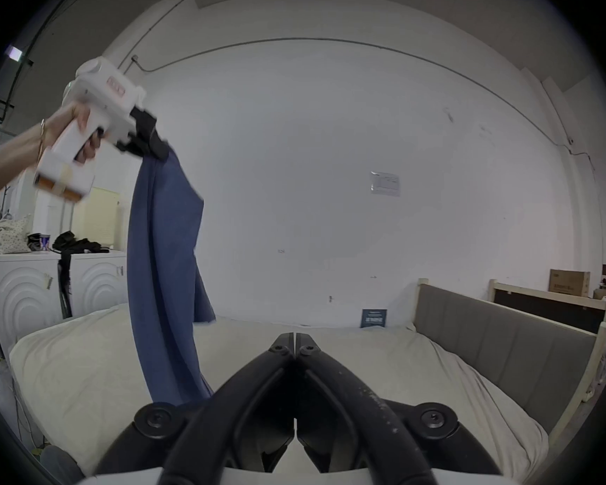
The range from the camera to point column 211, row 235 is 50in.
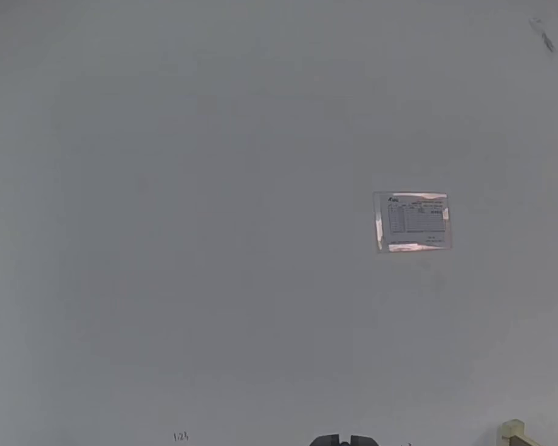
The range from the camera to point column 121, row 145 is 34in.
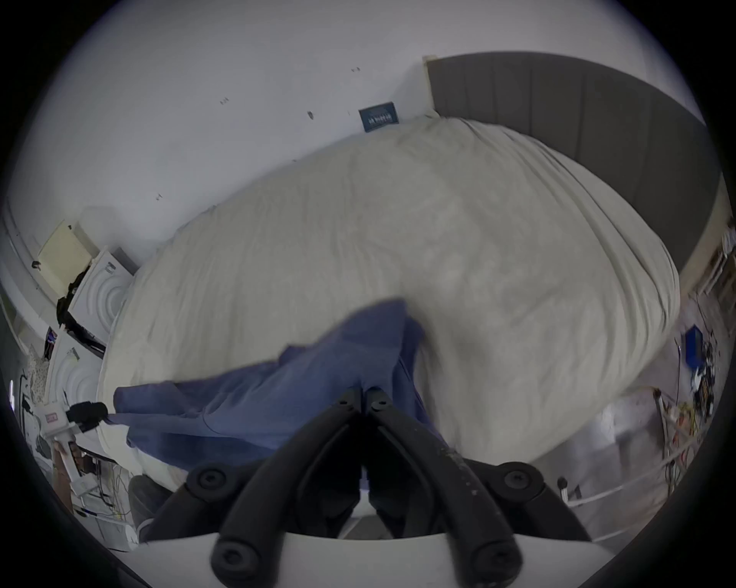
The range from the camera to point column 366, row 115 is 32in.
